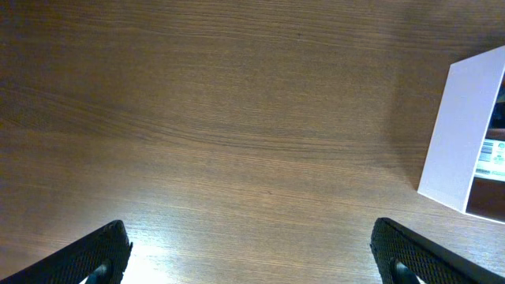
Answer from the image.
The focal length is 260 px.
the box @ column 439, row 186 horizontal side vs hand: right
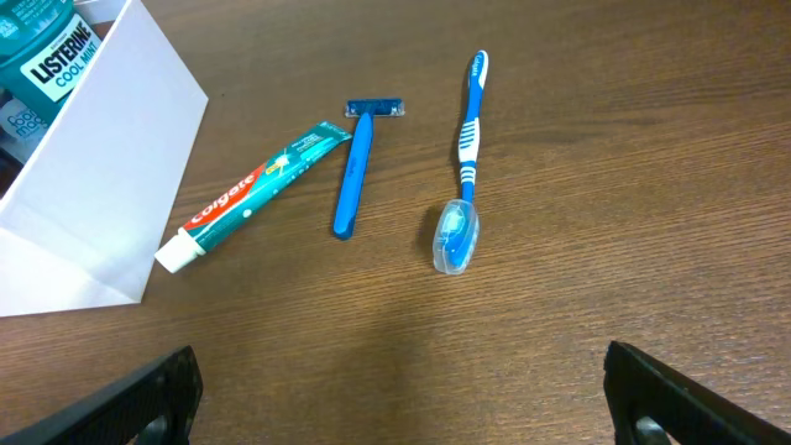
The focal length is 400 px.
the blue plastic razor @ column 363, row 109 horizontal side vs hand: left
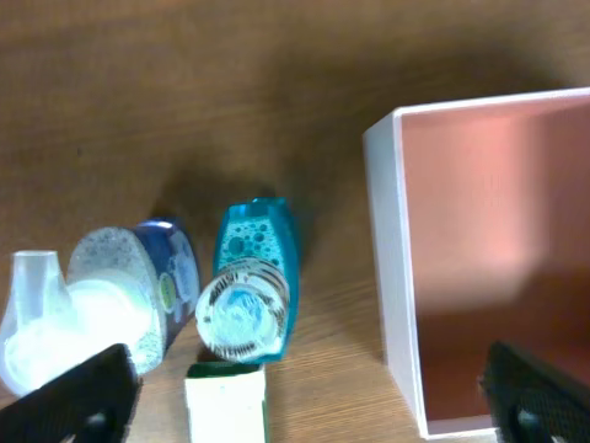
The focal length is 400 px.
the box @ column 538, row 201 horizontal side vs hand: right
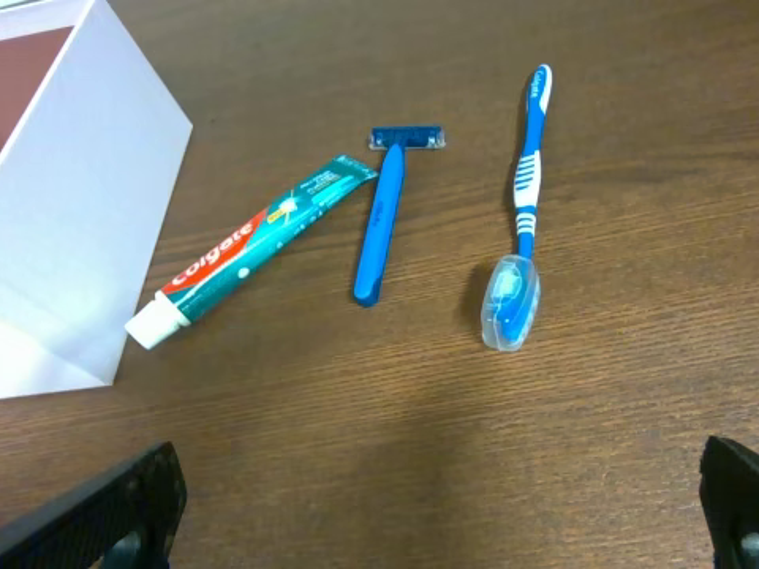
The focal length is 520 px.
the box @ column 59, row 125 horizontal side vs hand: left
